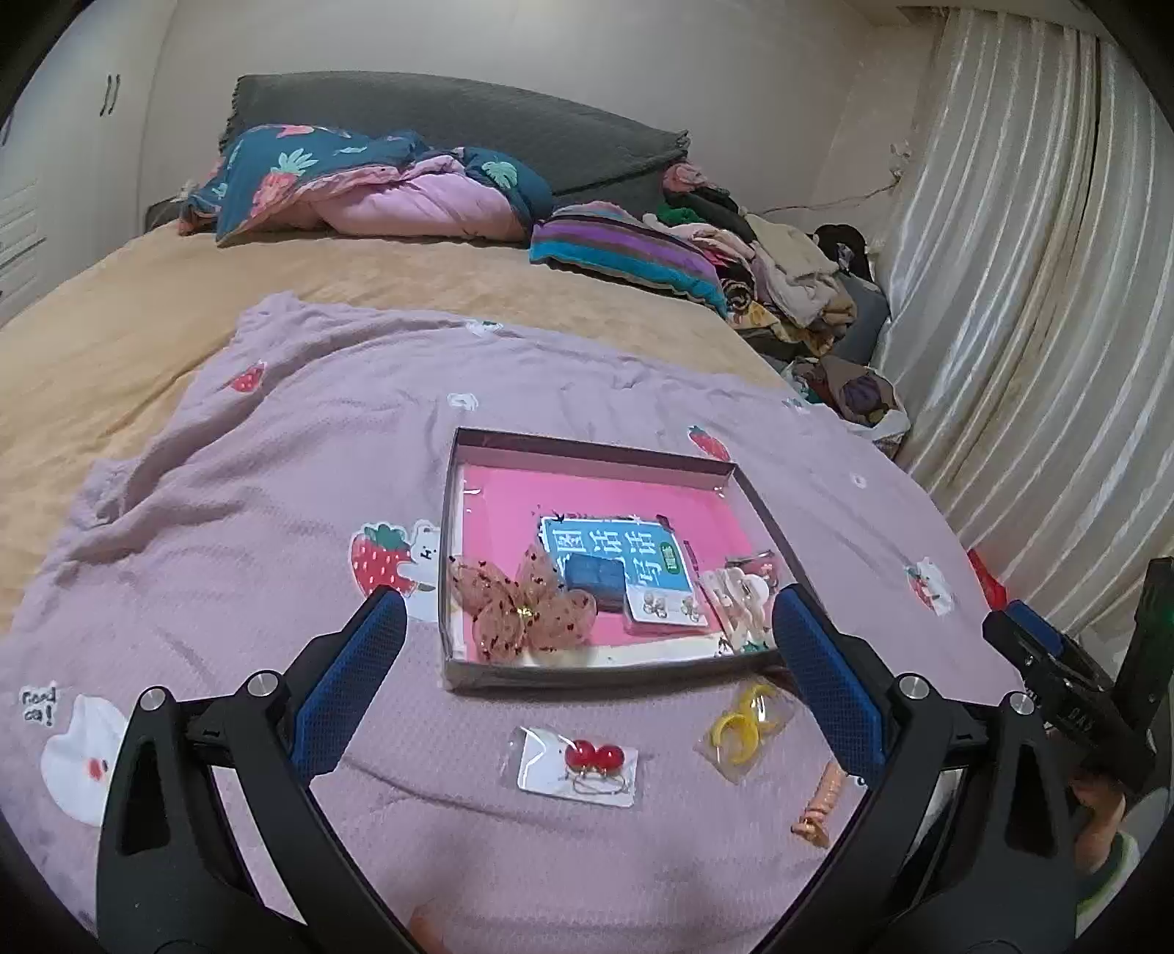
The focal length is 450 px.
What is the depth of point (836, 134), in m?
1.784
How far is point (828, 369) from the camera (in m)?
1.610
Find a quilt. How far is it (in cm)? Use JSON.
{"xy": [367, 184], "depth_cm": 90.3}
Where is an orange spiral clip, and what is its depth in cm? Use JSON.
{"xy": [819, 804], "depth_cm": 21.7}
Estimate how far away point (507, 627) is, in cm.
25.6
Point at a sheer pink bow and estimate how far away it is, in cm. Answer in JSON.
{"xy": [525, 610], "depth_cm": 27.1}
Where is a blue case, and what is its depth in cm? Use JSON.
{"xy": [596, 580], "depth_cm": 31.4}
